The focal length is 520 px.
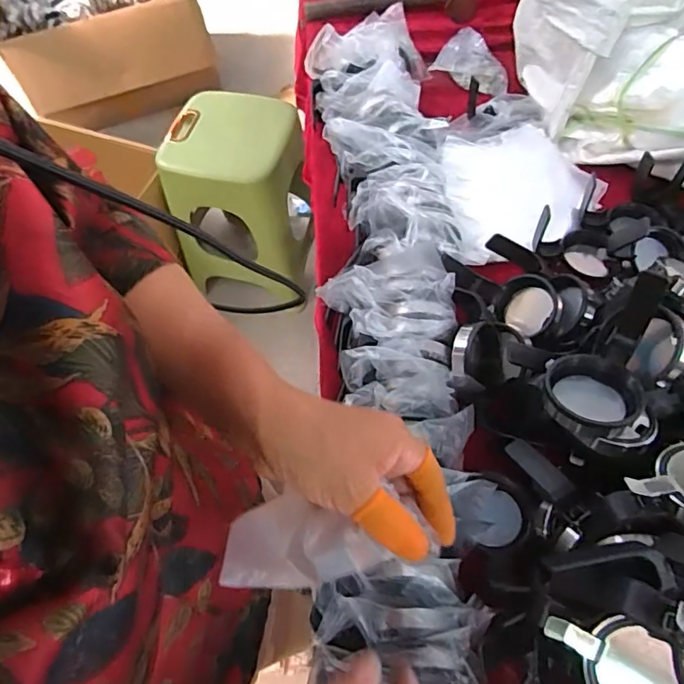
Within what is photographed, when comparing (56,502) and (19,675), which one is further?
(56,502)

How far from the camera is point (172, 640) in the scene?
288 millimetres

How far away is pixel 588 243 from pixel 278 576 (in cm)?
54.6

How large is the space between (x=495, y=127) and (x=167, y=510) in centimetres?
66.1

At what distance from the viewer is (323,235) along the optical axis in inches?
27.08

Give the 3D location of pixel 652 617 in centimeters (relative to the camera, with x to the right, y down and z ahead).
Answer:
(17.9, 15.9, 29.8)

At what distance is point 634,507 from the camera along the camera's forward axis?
362 mm

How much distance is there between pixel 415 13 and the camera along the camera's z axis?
889mm

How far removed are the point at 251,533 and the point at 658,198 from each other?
627 millimetres

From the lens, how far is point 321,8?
90.7 cm

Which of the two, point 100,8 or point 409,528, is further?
point 100,8

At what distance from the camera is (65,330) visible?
19.1cm

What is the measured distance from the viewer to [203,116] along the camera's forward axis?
1.223 meters

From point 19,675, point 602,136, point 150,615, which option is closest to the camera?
point 19,675

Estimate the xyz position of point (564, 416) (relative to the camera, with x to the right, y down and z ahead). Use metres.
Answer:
(0.172, 0.057, 0.398)

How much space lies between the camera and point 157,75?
1720 mm

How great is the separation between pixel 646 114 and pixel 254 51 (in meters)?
1.800

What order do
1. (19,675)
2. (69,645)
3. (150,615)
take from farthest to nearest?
(150,615) > (69,645) > (19,675)

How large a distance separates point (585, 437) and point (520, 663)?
0.649 feet

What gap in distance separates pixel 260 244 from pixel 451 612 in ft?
3.254

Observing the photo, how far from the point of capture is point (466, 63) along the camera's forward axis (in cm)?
80.6

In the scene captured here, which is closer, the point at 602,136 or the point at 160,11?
the point at 602,136

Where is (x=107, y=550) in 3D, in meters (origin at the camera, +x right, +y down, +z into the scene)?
(-0.089, 0.079, 0.195)
